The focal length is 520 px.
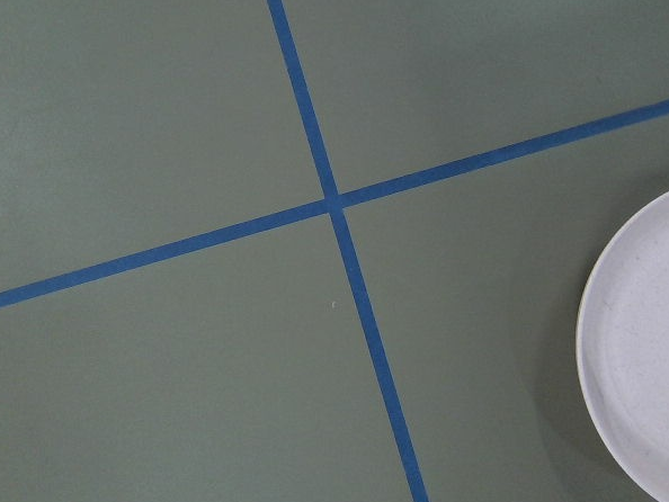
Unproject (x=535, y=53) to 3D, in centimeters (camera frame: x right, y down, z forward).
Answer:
(14.4, -14.1, 37.4)

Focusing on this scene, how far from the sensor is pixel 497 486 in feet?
1.170

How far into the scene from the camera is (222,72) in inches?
14.76

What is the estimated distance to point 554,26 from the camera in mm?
375

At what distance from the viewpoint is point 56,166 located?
0.371 meters

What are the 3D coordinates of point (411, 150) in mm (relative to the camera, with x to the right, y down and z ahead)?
(54, -71, 370)

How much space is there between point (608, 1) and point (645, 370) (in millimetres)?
263

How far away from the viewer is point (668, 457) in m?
0.351

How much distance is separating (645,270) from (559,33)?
0.178 m

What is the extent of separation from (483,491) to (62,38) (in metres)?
0.436

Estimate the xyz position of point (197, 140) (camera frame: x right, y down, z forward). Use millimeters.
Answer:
(-97, -79, 372)

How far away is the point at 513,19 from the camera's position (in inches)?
14.80

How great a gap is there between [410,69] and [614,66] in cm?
14.6

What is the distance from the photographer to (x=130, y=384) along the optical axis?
362 millimetres

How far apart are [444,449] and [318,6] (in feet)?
1.066

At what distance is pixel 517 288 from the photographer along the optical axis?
36.5 cm

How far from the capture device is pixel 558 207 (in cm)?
36.8

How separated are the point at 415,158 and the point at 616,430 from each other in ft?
0.751
